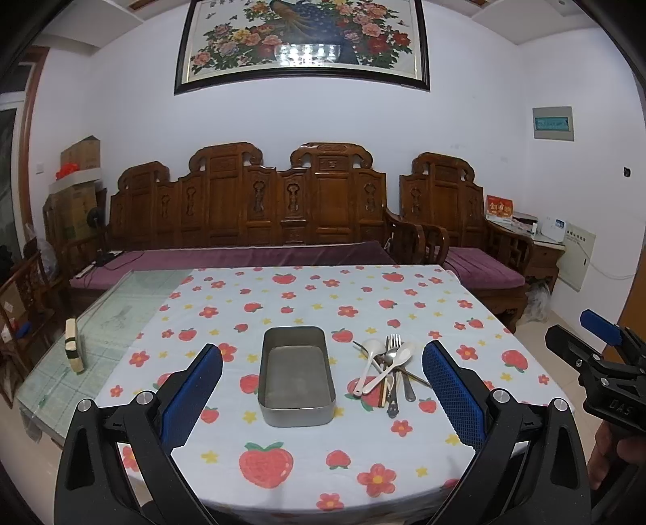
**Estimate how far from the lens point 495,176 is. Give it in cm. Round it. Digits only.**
149

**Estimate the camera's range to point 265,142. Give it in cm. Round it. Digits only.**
141

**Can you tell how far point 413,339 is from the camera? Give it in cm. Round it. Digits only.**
55

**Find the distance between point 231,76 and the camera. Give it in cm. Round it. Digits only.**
119

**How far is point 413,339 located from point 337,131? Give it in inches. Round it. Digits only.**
54

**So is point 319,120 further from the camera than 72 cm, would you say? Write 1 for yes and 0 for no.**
1

